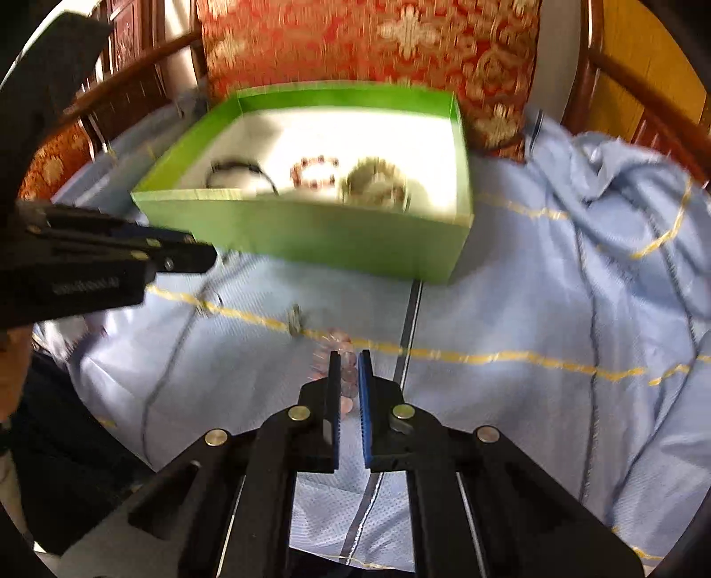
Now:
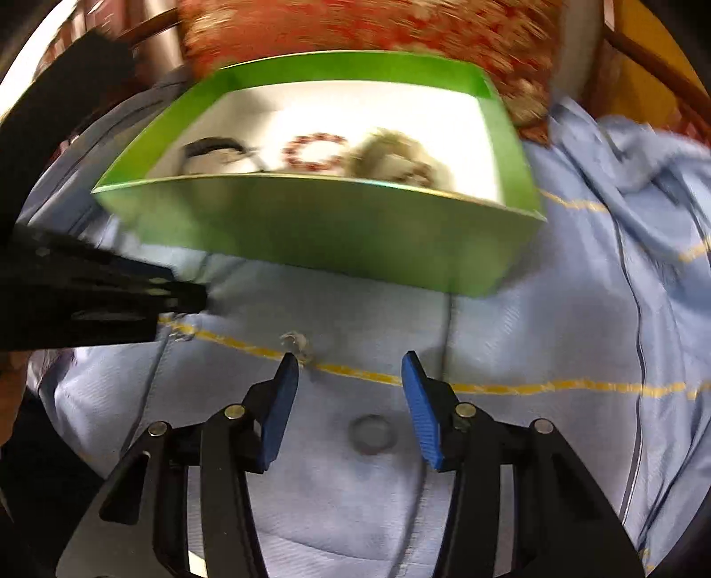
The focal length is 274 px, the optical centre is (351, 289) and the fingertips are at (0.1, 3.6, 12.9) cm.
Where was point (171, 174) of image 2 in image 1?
[197, 186]
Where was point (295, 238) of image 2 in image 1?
[295, 242]
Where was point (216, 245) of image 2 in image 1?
[234, 245]
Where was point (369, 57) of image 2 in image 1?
[362, 88]
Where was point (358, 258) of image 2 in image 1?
[343, 257]
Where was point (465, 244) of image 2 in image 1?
[426, 248]
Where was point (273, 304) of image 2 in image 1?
[279, 288]
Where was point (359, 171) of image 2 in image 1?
[348, 191]
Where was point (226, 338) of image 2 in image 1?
[243, 314]
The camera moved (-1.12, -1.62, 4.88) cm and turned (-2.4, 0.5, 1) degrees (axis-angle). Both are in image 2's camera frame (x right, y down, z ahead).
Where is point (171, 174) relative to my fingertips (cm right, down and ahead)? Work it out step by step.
Match in image 1: (197, 186)
Lens distortion: too large to triangulate
Depth: about 20.3 cm
Right of the camera: about -17.2 cm
Down from the camera: about -11.0 cm
From the fingertips = (right, down, depth) - fingertips = (-17.2, -11.0, 20.3) - (0.1, 3.6, 12.9) = (-17.3, -14.6, 7.4) cm
Between the fingers? no
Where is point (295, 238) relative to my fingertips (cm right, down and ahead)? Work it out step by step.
Match in image 1: (295, 242)
Lens distortion: too large to triangulate
Depth: about 13.5 cm
Right of the camera: about -2.9 cm
Down from the camera: about -2.6 cm
From the fingertips = (right, down, depth) - fingertips = (-2.9, -2.6, 13.5) - (0.1, 3.6, 12.9) = (-3.0, -6.2, 0.6) cm
Between the fingers? no
